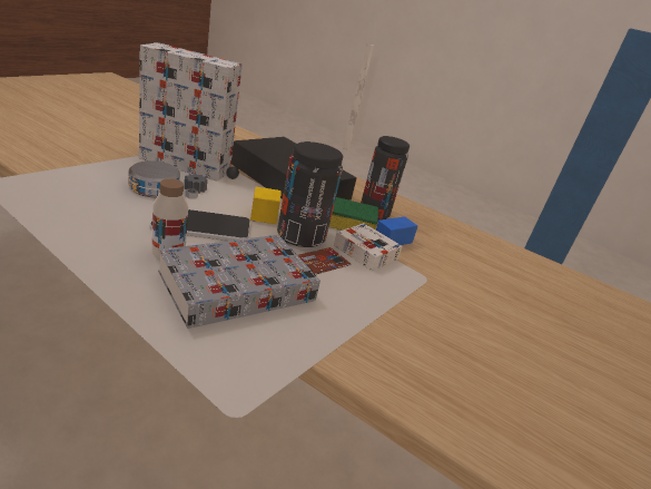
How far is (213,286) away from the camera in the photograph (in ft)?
1.865

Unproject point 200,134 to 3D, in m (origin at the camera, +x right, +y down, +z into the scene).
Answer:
(-0.230, -0.204, 0.872)

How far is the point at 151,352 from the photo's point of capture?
4.388 feet

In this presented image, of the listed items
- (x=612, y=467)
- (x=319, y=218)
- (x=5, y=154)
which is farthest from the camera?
(x=5, y=154)

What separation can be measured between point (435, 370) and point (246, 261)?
276 millimetres

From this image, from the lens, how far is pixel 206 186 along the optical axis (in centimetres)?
86.1

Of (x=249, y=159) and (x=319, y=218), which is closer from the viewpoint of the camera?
(x=319, y=218)

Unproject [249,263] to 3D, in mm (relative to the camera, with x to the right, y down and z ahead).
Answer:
(-100, 25, 628)

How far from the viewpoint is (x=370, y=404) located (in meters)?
0.508

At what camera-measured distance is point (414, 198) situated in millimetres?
2746

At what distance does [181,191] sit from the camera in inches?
24.59

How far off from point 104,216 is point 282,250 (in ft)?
0.930

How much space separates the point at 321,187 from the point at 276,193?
130 millimetres

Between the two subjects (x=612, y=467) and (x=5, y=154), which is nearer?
(x=612, y=467)

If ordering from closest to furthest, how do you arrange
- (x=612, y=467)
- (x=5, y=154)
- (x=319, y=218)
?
(x=612, y=467), (x=319, y=218), (x=5, y=154)

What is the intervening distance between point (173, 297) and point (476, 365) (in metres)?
0.387

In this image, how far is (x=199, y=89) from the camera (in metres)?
0.834

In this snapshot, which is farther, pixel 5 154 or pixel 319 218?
pixel 5 154

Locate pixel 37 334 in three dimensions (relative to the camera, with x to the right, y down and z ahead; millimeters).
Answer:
(-801, 250, 1306)

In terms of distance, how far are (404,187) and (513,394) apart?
7.786 ft

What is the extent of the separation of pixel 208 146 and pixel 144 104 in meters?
0.141

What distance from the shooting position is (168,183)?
2.039 feet

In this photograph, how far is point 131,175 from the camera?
0.787 m
